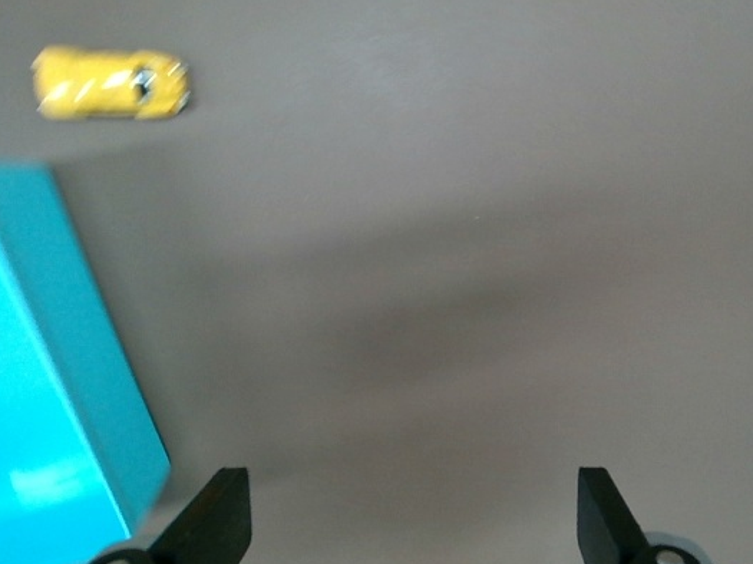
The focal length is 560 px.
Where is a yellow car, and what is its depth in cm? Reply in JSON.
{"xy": [81, 82], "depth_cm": 42.6}
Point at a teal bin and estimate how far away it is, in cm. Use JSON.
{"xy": [81, 383], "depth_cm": 42.5}
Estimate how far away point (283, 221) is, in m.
0.490
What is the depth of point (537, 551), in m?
0.602
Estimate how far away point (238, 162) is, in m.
0.475
